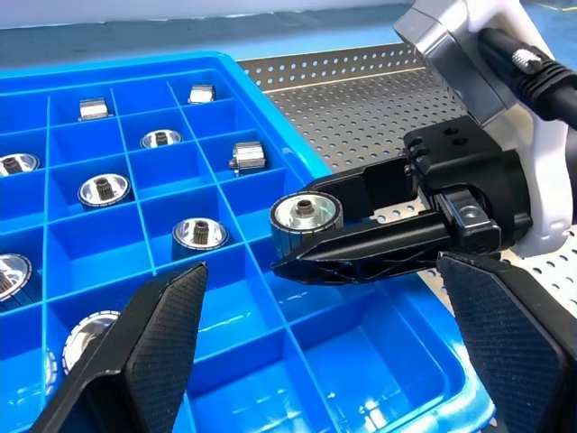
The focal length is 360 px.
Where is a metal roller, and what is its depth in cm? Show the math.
Location: (305, 214)
Edges: (272, 232), (336, 199)
Apparent size = √((336 - 272)² + (232 - 199)²) = 72 px
Physical size ≈ 3.4 cm
Depth = focal length × physical size / apparent size = 360 × 3.4 / 72 = 17.0 cm
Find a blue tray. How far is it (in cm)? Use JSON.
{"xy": [299, 358], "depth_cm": 15.6}
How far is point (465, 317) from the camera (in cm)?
9.1
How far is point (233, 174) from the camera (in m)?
0.29
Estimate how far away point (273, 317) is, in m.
0.18
